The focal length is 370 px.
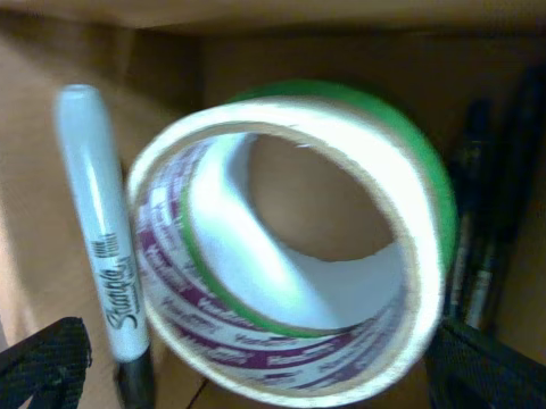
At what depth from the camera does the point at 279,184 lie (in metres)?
0.171

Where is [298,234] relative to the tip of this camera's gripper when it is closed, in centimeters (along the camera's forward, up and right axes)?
(8.1, 2.0, 1.5)

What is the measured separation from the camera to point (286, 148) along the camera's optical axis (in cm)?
16.3

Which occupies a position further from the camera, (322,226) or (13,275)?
(322,226)

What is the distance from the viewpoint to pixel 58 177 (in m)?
0.133

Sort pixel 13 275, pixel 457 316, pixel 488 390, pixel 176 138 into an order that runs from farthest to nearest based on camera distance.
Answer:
pixel 457 316
pixel 13 275
pixel 176 138
pixel 488 390

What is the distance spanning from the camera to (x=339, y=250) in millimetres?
172

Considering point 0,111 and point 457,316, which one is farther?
point 457,316

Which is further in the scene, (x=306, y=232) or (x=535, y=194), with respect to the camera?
(x=306, y=232)

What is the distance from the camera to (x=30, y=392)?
0.071 metres

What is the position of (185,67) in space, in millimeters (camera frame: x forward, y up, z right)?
(168, 63, -40)

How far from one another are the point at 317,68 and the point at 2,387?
139mm

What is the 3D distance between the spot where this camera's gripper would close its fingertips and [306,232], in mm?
84

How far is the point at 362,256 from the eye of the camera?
0.169 m

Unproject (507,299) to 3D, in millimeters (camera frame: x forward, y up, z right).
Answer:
(157, -40, 99)

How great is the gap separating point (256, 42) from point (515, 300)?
0.152 metres

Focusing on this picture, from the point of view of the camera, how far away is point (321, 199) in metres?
0.166

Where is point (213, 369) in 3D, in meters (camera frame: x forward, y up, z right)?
(0.118, -0.053, -0.019)

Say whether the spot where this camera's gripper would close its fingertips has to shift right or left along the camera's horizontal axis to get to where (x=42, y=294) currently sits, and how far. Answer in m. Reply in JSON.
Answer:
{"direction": "left", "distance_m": 0.085}

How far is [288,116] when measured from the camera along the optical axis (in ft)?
0.266

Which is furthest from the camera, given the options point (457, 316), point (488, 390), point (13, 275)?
point (457, 316)

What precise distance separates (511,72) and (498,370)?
0.352 feet

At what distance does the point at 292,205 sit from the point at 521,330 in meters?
0.108

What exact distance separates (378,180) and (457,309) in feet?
0.376

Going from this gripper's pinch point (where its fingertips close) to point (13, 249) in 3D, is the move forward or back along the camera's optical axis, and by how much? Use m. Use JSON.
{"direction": "forward", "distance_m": 0.029}

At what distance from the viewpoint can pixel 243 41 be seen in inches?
6.18
